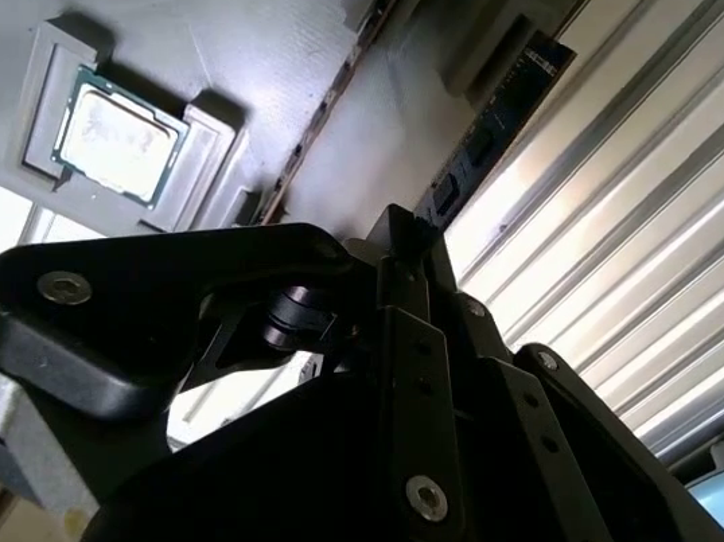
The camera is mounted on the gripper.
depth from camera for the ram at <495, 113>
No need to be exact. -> 125 mm.
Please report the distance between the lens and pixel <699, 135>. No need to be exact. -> 189 mm.
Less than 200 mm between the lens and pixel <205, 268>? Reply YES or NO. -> YES.
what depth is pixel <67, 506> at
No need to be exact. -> 66 mm.
